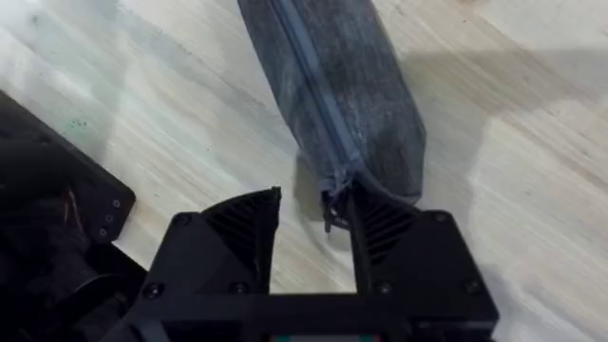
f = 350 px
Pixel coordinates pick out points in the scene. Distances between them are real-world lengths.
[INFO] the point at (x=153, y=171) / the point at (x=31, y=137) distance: 12.6 centimetres.
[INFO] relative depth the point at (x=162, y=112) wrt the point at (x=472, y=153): 5.8 centimetres.
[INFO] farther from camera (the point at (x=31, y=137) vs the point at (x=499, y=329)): The point at (x=31, y=137).
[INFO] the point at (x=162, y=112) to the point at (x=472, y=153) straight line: 26.0 centimetres.
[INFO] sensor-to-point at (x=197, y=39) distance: 28.6 centimetres.
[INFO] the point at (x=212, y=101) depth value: 29.7 centimetres.
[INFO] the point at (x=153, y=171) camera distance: 33.0 centimetres.
